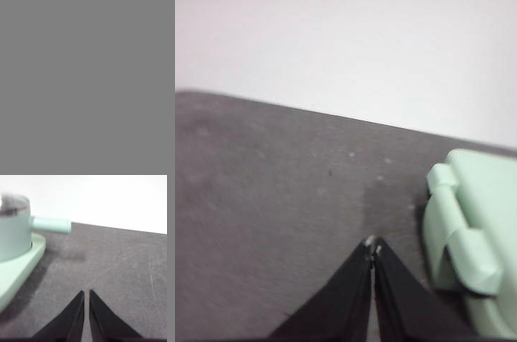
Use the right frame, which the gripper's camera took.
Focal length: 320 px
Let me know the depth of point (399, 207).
Its depth is about 16.9 in.
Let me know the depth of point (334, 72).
Its depth is about 27.0 in.
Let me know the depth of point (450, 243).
Its depth is about 10.6 in.
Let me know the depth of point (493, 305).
Its depth is about 8.9 in.
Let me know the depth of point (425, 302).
Its depth is about 3.0 in.
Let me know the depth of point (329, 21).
Its depth is about 25.3 in.
